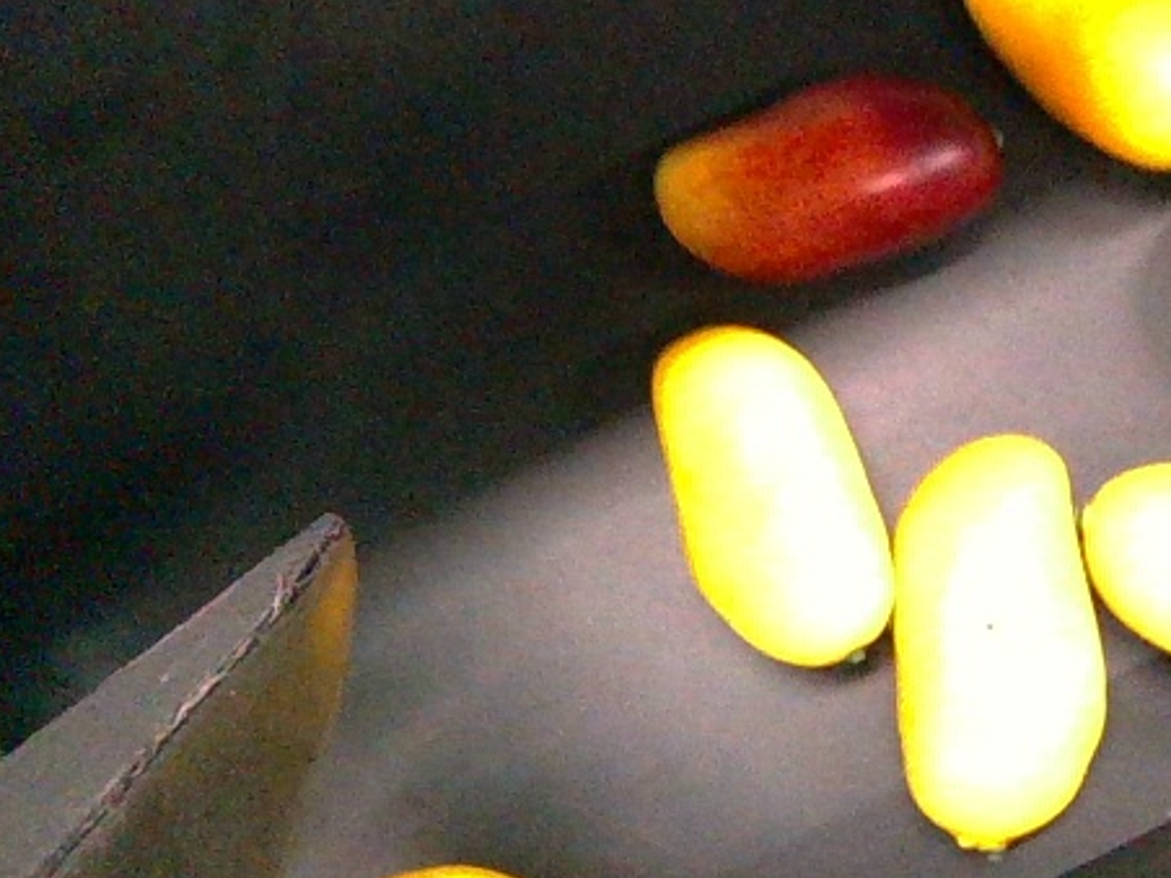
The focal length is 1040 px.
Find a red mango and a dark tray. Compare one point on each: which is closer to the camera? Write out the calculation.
Red mango: pixel (827, 174), depth ≈ 35.1 cm
Dark tray: pixel (332, 86), depth ≈ 44.8 cm
Comparison: 35.1 < 44.8
Answer: red mango
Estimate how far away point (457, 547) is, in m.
0.374
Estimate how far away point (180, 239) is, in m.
0.439
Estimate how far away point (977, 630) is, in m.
0.301
